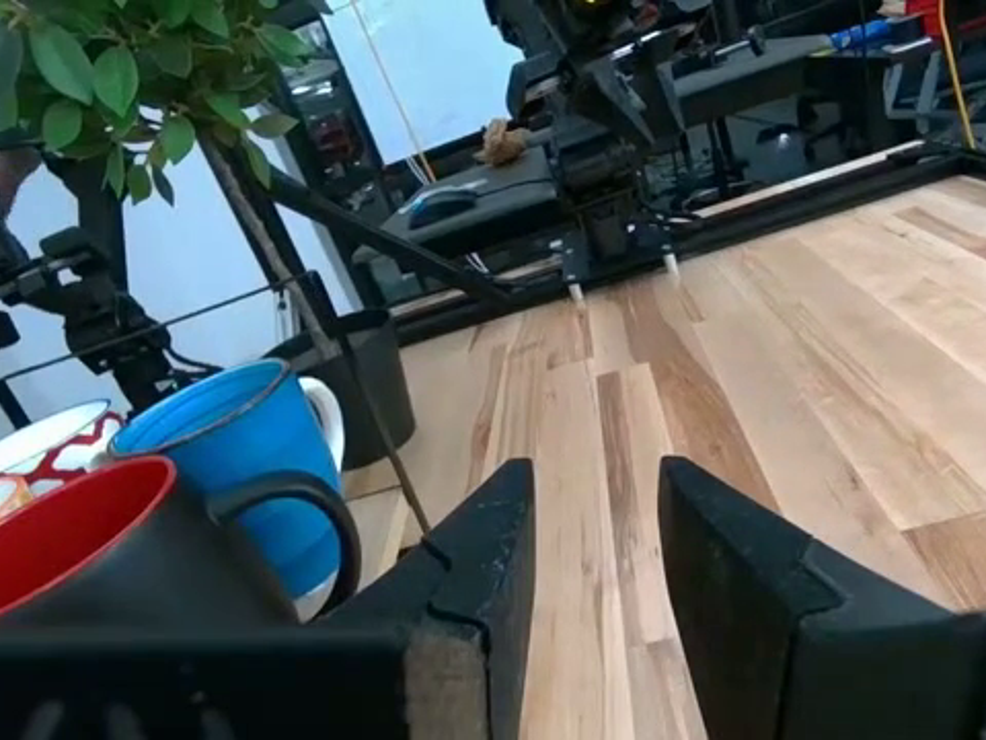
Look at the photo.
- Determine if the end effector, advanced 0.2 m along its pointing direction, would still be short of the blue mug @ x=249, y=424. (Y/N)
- N
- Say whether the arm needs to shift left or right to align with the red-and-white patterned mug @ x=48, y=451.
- The side of the gripper that the red-and-white patterned mug @ x=48, y=451 is on is the left.
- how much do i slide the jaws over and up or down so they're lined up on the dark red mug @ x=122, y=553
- The alignment correction needed for the dark red mug @ x=122, y=553 in the tool frame is 0.135 m to the left and 0.064 m down.
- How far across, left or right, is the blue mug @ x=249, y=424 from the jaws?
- Compared with the fingertips, the blue mug @ x=249, y=424 sits off to the side by 0.137 m to the left.
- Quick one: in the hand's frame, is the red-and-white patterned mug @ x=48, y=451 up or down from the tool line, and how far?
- The up/down offset of the red-and-white patterned mug @ x=48, y=451 from the tool axis, in the end effector's frame, is 0.098 m down.
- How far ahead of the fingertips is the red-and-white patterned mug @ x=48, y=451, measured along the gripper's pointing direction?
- Projected onto the approach axis, the distance from the fingertips to the red-and-white patterned mug @ x=48, y=451 comes to 0.200 m.
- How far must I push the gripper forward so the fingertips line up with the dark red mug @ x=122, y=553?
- The fingertips would draw even with the dark red mug @ x=122, y=553 after a forward move of 0.070 m.
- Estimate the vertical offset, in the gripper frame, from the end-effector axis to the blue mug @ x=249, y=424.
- The up/down offset of the blue mug @ x=249, y=424 from the tool axis, in the gripper's frame, is 0.069 m down.
